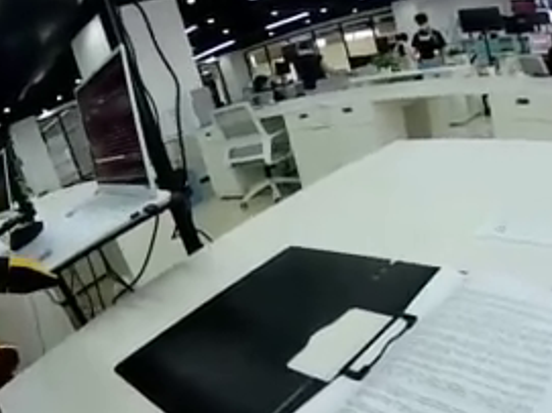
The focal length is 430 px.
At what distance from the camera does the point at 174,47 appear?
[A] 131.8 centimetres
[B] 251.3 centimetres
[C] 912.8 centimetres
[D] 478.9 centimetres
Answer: D
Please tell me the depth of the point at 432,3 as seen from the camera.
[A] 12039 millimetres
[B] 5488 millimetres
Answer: B
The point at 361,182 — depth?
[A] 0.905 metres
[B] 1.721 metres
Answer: A
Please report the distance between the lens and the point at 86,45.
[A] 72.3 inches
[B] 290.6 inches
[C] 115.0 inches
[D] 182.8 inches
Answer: D
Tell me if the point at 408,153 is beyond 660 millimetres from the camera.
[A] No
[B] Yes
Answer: B
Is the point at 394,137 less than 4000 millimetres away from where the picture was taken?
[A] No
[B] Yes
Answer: B
